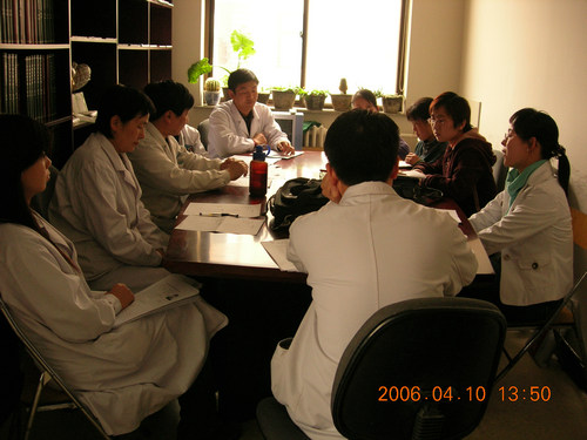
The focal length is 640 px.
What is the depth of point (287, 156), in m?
3.939
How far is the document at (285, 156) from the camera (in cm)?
394.5
